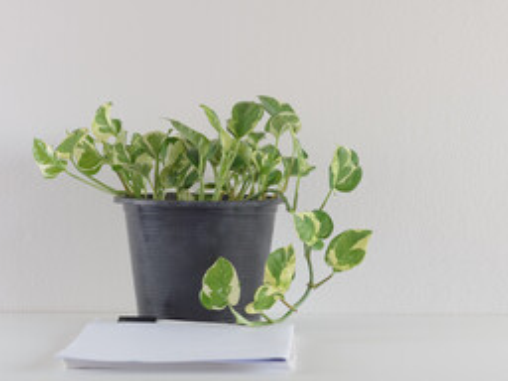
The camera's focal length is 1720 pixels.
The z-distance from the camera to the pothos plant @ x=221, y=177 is 1.61 meters.
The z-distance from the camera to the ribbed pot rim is 1.60 meters.
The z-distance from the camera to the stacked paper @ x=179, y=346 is 1.50 meters.
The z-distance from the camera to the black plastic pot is 1.60 meters.
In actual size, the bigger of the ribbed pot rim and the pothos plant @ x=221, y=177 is the pothos plant.
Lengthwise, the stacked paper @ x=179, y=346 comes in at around 0.21 meters.
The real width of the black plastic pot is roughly 0.14 meters.
